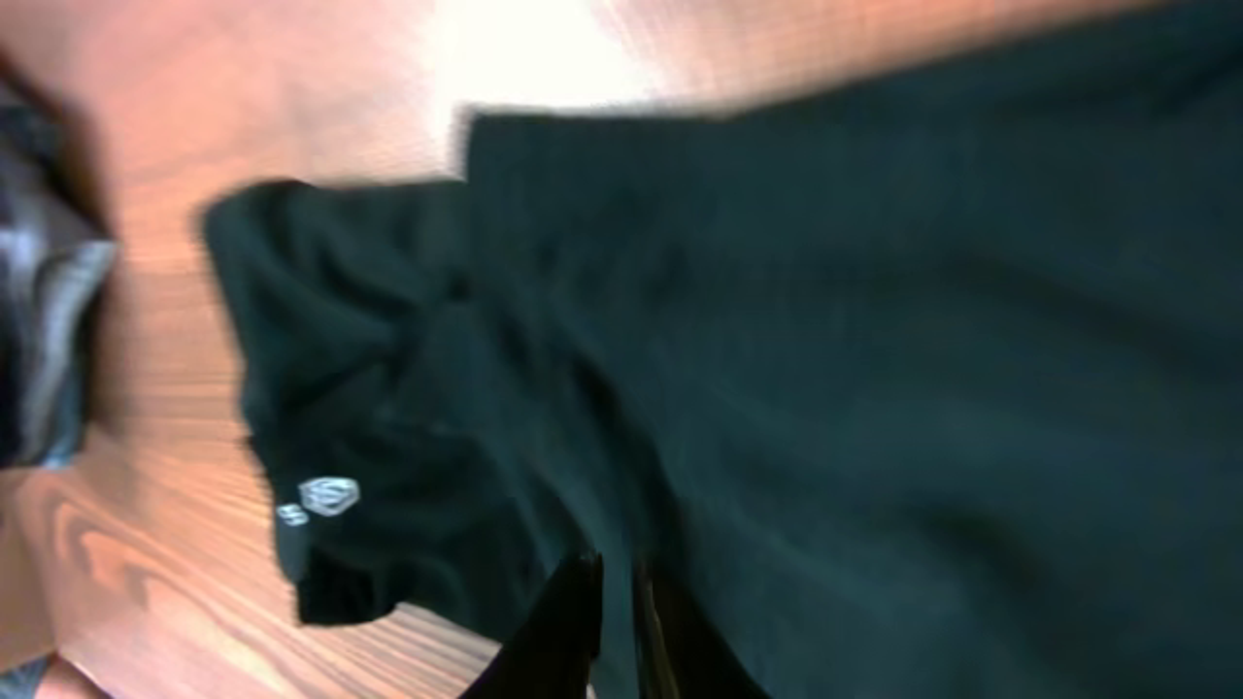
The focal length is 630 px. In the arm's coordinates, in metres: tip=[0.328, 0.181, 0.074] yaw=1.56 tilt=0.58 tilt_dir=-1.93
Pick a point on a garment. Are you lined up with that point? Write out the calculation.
Garment: pixel (805, 348)
Going straight down, the gripper lands at: (784, 419)
Offset right in the picture: about 0.004 m
Offset up in the picture: about 0.019 m
Picture right, in the arm's axes = (cos(yaw), sin(yaw)) = (cos(1.56), sin(1.56)) = (0.011, 1.000)
Picture up, in the arm's axes = (-sin(yaw), cos(yaw)) = (-1.000, 0.011)
Move = offset right * picture right + offset up * picture up = 0.004 * (0.011, 1.000) + 0.019 * (-1.000, 0.011) = (-0.019, 0.004) m
New position = tip + move = (0.328, 0.181) + (-0.019, 0.004) = (0.309, 0.185) m
Length of the move = sqrt((-0.019)^2 + 0.004^2) = 0.019 m
Lined up (within 0.02 m)? 0.019 < 0.02, so yes
